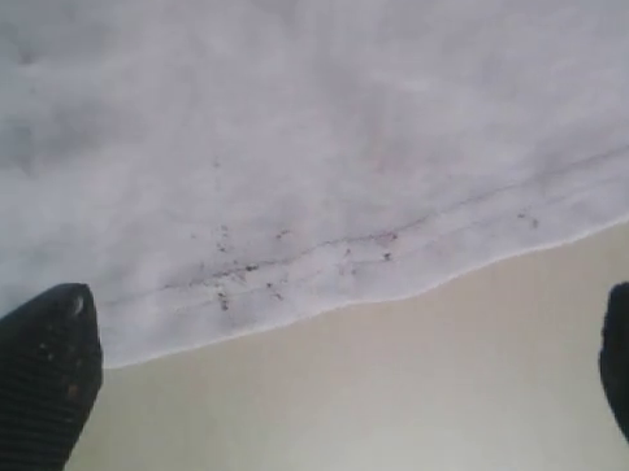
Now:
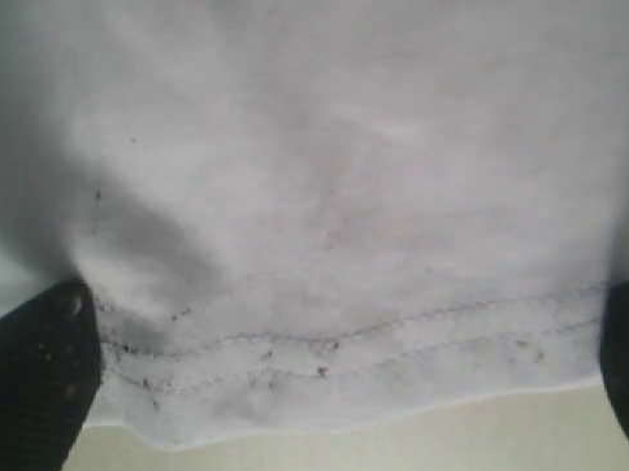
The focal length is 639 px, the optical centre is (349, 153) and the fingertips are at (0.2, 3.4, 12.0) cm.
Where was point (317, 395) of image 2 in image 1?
[386, 272]
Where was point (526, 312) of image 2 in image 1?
[523, 193]
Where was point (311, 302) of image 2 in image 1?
[372, 210]
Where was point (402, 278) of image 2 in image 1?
[433, 184]
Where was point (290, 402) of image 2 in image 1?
[369, 280]
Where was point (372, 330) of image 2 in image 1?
[417, 222]
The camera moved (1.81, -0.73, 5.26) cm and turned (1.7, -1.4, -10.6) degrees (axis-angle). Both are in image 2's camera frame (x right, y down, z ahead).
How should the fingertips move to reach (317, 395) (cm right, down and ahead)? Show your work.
Match in image 1: (386, 272)
Lens distortion: small
Without the rotation = (386, 272) rotated by (-1.7, 1.4, 10.6) degrees = (377, 298)
Shift in y = 298 - 395 = -97 px
Pixels from centre = 298 - 153 = 145 px
Depth = (focal length * move down - pixels from centre * move ahead) / shift = (639 * (-0.73) - 145 * 5.26) / (-97) = (-466.47 - 762.7) / (-97) = -1229.17 / (-97) = 12.7 cm
Right of the camera = (x - centre x) * depth / focal length = (317 - 349) * 12.7 / 639 = -0.6 cm
Down from the camera = (y - centre y) * depth / focal length = (395 - 153) * 12.7 / 639 = 4.8 cm
Offset = (right, down, depth) - fingertips = (-0.6, 4.8, 12.7) - (0.2, 3.4, 12.0) = (-0.8, 1.4, 0.7) cm
Between the fingers? maybe
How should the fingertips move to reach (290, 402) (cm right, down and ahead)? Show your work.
Match in image 1: (369, 280)
Lens distortion: small
Without the rotation = (369, 280) rotated by (-1.7, 1.4, 10.6) degrees = (359, 303)
Shift in y = 303 - 402 = -99 px
Pixels from centre = 303 - 153 = 150 px
Depth = (focal length * move down - pixels from centre * move ahead) / shift = (639 * (-0.73) - 150 * 5.26) / (-99) = (-466.47 - 789) / (-99) = -1255.47 / (-99) = 12.7 cm
Right of the camera = (x - centre x) * depth / focal length = (290 - 349) * 12.7 / 639 = -1.2 cm
Down from the camera = (y - centre y) * depth / focal length = (402 - 153) * 12.7 / 639 = 4.9 cm
Offset = (right, down, depth) - fingertips = (-1.2, 4.9, 12.7) - (0.2, 3.4, 12.0) = (-1.4, 1.5, 0.7) cm
Between the fingers? maybe
